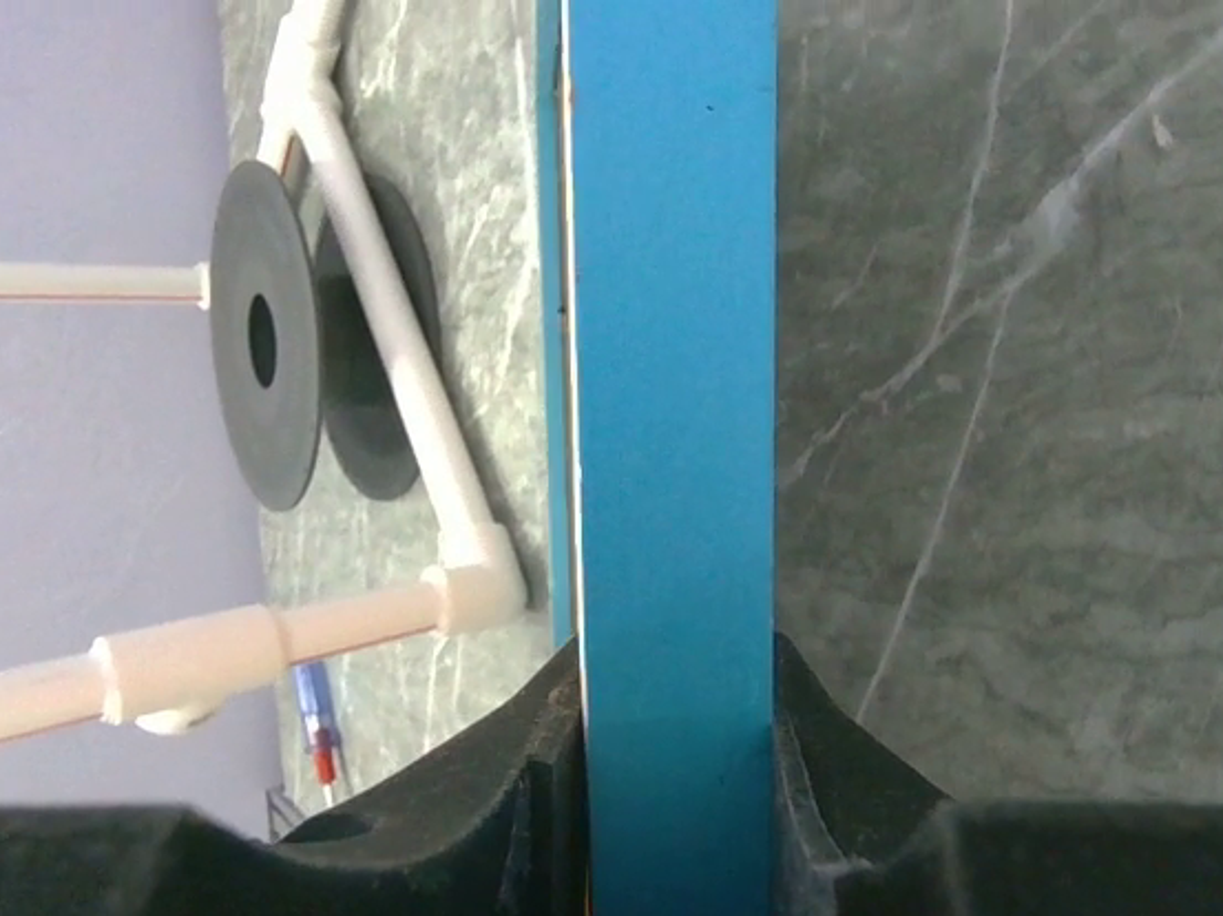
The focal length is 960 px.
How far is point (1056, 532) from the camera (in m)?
0.262
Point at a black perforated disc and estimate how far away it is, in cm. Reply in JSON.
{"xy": [262, 308], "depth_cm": 56.8}
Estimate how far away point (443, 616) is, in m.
0.440
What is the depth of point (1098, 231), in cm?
24.3
